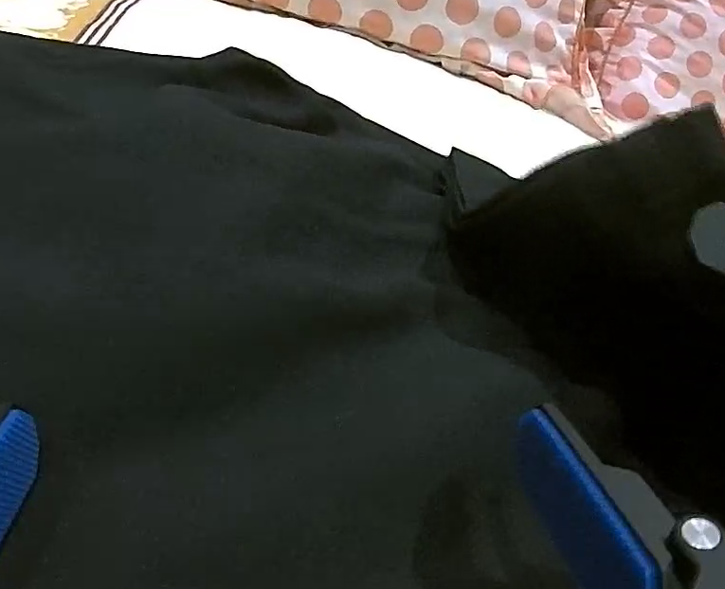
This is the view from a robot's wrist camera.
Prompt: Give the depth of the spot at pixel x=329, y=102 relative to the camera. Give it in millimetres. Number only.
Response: 260

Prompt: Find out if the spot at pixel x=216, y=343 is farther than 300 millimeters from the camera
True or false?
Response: false

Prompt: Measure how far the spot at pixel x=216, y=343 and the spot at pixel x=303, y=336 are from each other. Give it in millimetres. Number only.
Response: 24

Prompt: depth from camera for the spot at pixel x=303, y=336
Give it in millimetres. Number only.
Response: 149

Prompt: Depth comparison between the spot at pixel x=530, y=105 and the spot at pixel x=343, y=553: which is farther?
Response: spot at pixel x=530, y=105

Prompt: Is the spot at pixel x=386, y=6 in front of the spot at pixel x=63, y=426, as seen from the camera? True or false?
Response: false

